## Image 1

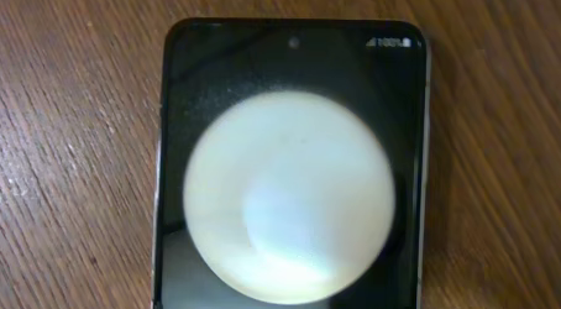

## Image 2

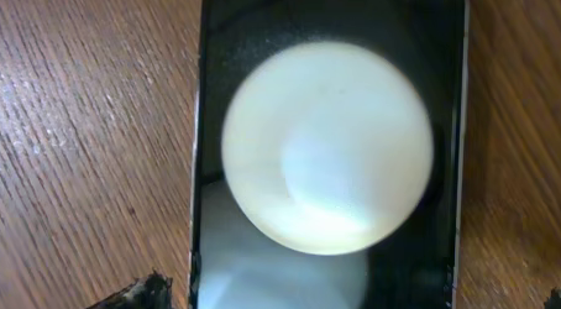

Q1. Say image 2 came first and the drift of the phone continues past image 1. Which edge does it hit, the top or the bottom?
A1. the bottom

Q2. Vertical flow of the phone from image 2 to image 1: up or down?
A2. down

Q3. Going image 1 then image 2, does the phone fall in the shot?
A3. no

